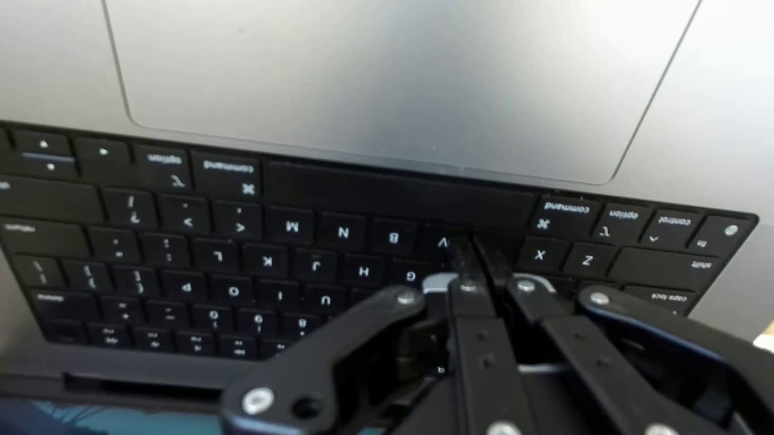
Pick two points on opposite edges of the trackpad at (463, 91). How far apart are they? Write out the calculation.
Actual size ≈ 16.0 cm
Edge pixels: (125, 91), (652, 91)
Size in pixels = 652 - 125 = 527 px
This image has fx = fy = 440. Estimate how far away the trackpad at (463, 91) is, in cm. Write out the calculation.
Distance from the camera = focal length × actual size / size in pixels = 440 × 16.0 / 527 = 13.4 cm
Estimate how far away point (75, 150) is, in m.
0.146
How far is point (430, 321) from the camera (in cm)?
12.1
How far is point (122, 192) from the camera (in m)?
0.155
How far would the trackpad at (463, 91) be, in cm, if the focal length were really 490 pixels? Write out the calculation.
Distance from the camera = focal length × actual size / size in pixels = 490 × 16.0 / 527 = 14.9 cm
